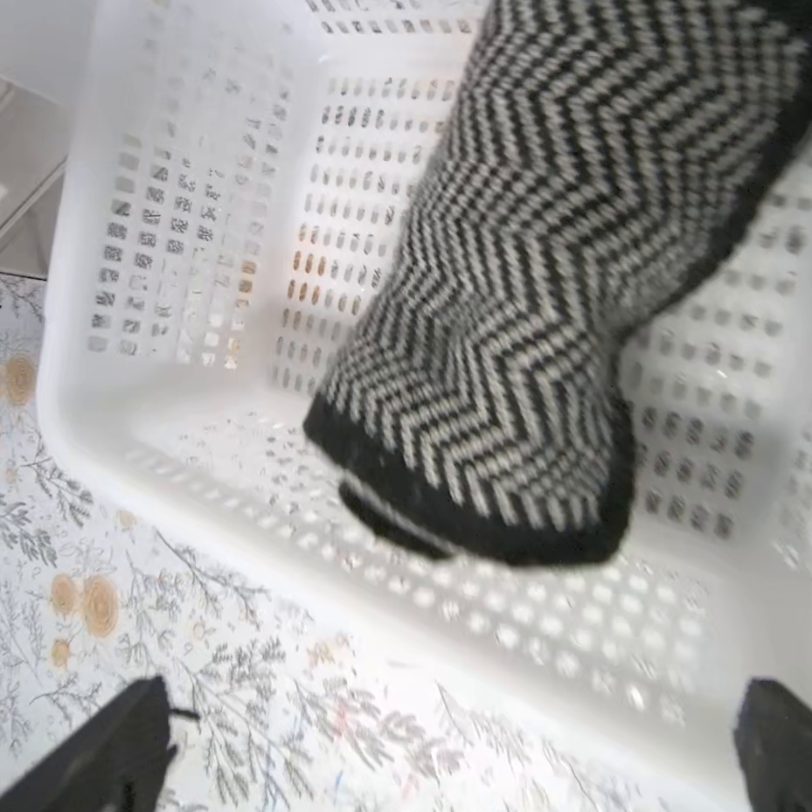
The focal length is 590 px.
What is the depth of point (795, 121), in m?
0.19
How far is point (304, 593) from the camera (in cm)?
20.8
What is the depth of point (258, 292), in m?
0.35
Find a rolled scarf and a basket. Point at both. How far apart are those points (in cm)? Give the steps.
Rolled scarf: at (550, 234), depth ≈ 18.6 cm
Basket: at (96, 216), depth ≈ 28.3 cm
Difference across the image ≈ 20.4 cm
Depth difference = 28.3 − 18.6 = 9.7 cm
Straight-line distance = √(difference across the image² + depth difference²) = √(20.4² + 9.7²) = 22.6 cm
